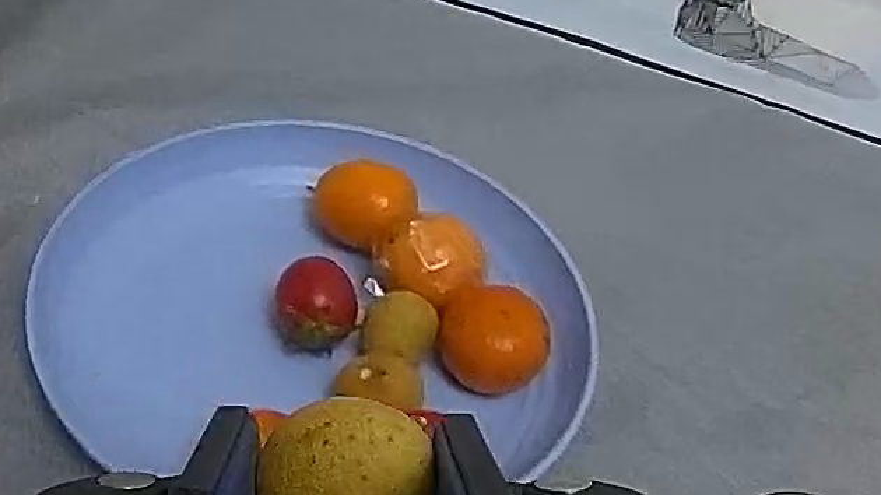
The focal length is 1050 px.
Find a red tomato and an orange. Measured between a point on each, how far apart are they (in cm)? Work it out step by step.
Red tomato: pixel (315, 301), depth ≈ 35.9 cm
Orange: pixel (494, 339), depth ≈ 35.1 cm
Offset across the image ≈ 6.2 cm
Depth offset = 35.9 - 35.1 = 0.8 cm
Total distance = √(offset across the image² + depth offset²) = √(6.2² + 0.8²) = 6.3 cm
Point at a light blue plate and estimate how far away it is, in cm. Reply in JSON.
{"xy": [151, 274], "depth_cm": 38.4}
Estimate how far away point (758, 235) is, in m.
0.44
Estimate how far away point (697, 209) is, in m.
0.45
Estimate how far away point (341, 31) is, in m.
0.54
